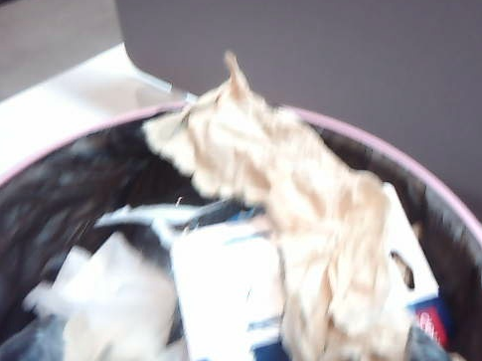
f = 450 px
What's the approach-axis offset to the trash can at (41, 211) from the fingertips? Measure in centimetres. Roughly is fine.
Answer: 11 centimetres
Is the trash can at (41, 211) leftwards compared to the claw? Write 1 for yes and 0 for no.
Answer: 1
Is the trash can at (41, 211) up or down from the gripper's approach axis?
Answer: down
